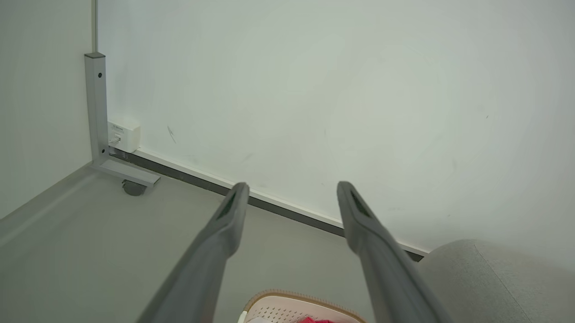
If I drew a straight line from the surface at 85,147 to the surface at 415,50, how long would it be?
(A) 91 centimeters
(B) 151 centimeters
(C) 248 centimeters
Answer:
(A) 91 centimeters
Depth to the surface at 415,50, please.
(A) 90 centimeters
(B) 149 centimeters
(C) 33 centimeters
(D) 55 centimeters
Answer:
(D) 55 centimeters
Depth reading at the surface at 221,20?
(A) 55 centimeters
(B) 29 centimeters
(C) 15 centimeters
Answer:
(A) 55 centimeters
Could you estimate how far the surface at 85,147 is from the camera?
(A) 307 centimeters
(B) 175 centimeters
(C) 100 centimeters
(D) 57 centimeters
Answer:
(D) 57 centimeters
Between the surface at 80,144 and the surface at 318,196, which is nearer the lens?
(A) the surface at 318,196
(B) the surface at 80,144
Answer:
(B) the surface at 80,144
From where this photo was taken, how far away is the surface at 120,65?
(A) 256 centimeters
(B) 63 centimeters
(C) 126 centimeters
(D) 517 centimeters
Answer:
(B) 63 centimeters
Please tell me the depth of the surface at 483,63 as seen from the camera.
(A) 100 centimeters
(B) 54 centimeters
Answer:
(B) 54 centimeters
